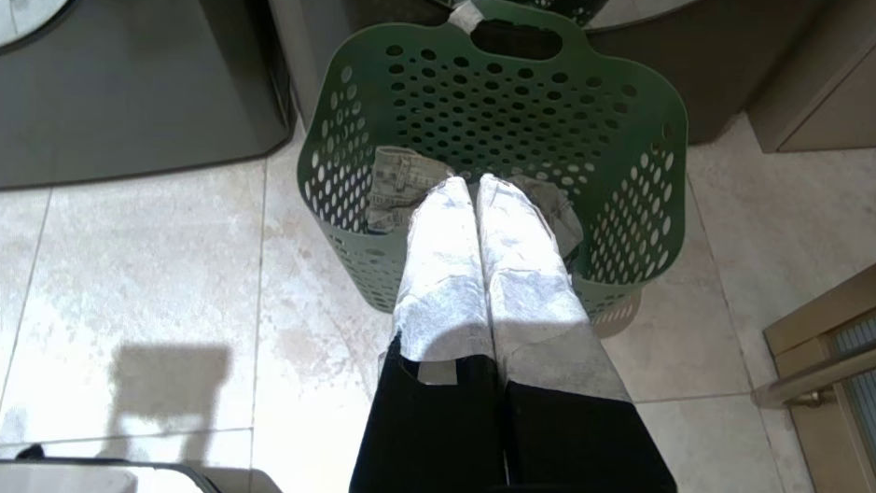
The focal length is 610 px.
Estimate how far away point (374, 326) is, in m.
0.844
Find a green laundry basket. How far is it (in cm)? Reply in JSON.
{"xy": [573, 118], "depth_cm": 75.4}
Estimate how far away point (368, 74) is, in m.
0.729
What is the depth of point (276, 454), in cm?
76.6
